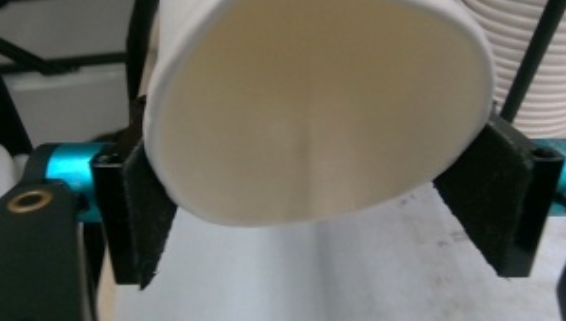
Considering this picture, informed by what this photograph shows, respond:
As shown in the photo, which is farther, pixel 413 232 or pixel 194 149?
pixel 413 232

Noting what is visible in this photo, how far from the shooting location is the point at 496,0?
0.167 meters

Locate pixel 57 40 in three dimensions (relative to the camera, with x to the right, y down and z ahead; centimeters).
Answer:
(-73.6, -39.1, 130.8)

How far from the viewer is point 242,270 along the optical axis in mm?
195

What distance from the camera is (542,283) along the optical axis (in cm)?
17.9

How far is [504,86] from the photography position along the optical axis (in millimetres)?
189

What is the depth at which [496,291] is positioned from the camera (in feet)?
0.584

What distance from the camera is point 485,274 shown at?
18.3cm

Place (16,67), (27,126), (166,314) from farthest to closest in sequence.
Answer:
1. (16,67)
2. (27,126)
3. (166,314)

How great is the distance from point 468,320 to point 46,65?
127.9cm

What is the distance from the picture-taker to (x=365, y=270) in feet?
0.622

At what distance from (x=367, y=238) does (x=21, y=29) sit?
159.6 cm

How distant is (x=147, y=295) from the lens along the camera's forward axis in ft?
0.623

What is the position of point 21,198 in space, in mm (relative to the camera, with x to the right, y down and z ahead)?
(-45, 6, 70)

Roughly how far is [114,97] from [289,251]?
1.056 metres

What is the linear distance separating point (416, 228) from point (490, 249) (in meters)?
0.118

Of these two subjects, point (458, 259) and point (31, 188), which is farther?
point (458, 259)

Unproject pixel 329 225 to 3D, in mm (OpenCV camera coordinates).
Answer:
(23, 32, 207)

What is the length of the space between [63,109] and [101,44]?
0.914ft

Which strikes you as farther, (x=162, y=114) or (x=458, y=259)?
(x=458, y=259)

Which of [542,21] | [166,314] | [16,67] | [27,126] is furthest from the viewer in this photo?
[16,67]

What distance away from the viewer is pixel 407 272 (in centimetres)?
18.7
